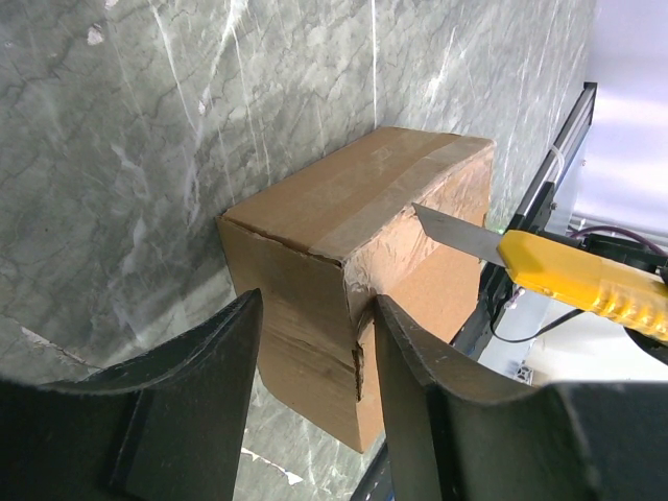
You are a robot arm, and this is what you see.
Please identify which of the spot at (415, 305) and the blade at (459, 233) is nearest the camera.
The blade at (459, 233).
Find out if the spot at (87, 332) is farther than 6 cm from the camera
Yes.
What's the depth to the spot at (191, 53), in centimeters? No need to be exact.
13 cm.
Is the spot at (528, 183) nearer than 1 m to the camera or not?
Yes.
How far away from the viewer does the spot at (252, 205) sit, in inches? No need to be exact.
6 in.
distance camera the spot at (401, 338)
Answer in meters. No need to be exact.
0.10 m.
